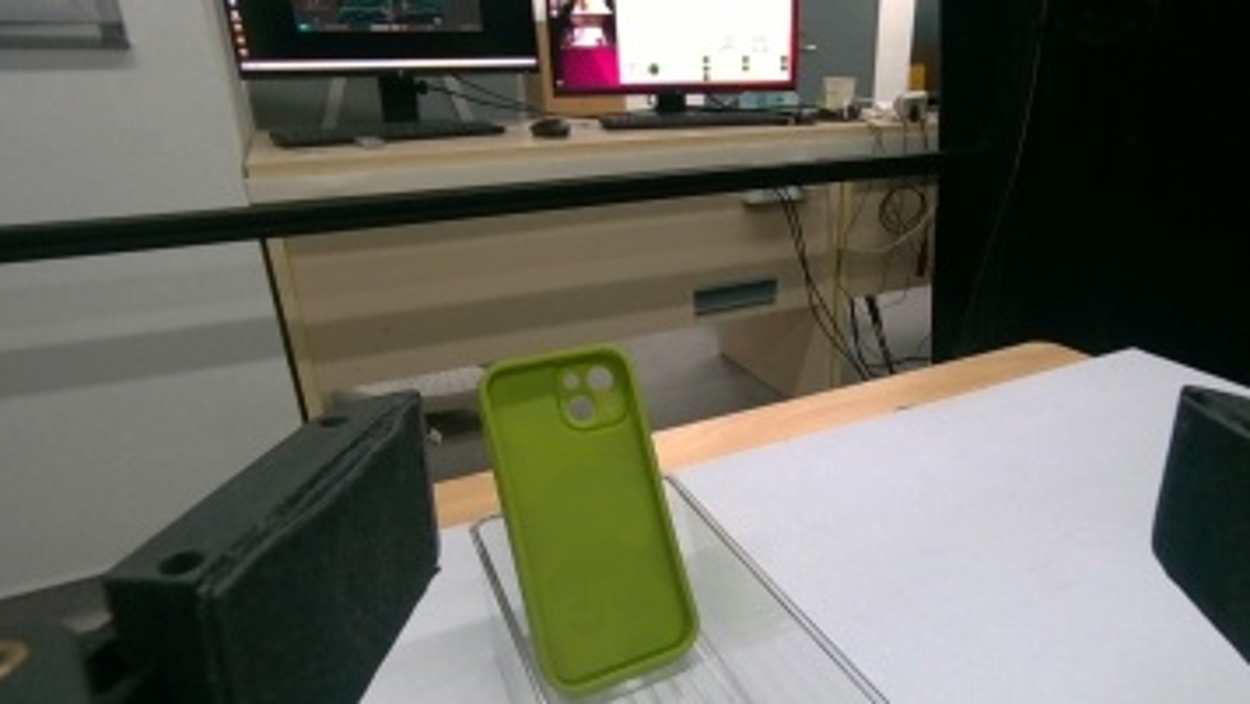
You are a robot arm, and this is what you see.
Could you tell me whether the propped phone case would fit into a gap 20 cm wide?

yes

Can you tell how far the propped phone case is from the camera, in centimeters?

36.0 cm

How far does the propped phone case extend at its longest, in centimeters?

15.6 cm

